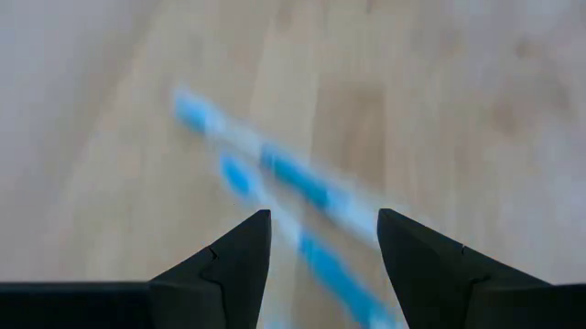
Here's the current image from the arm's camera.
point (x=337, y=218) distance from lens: 17.3 centimetres
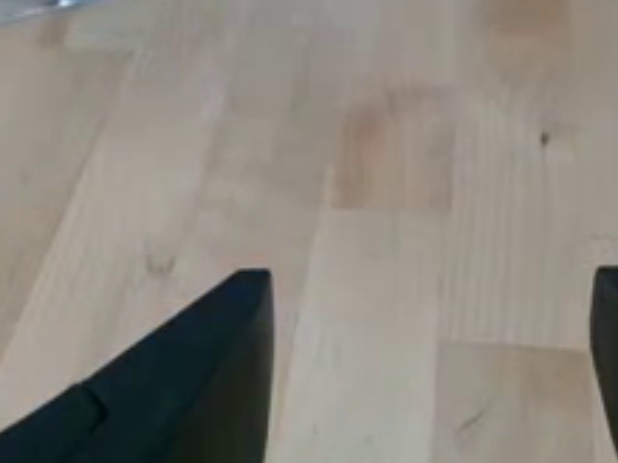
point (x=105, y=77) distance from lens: 38.5 centimetres
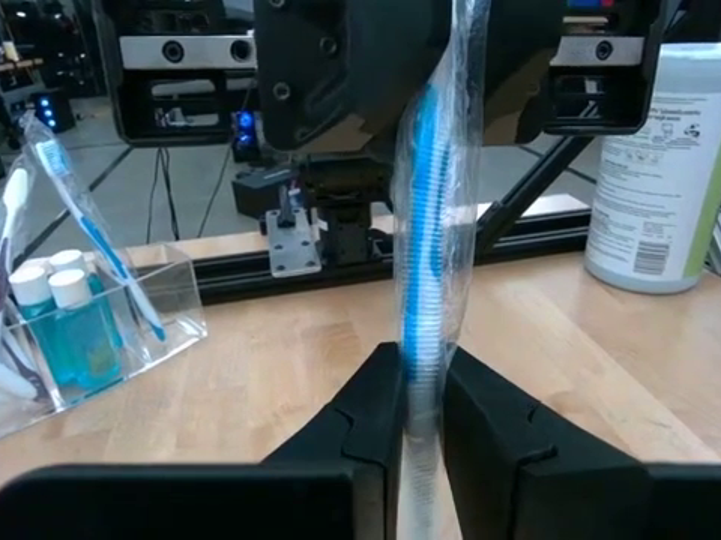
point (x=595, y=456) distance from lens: 5.8 centimetres
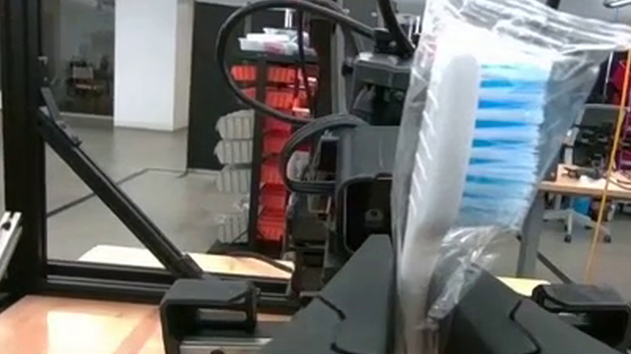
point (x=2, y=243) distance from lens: 62.3 centimetres
